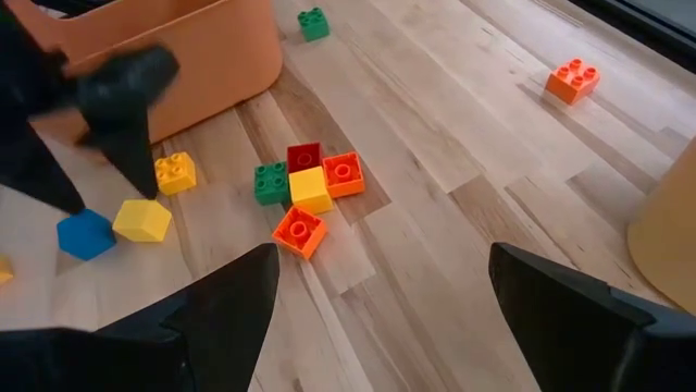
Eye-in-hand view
Is the gripper positioned left of the green block at 272,190?

No

Look at the small yellow brick at 175,168: is the orange brick at 573,80 to its left or its right in the photo?

Right

Assuming the green block at 272,190 stays put, should the orange brick at 573,80 be carried down or up in the picture to reach it?

Down

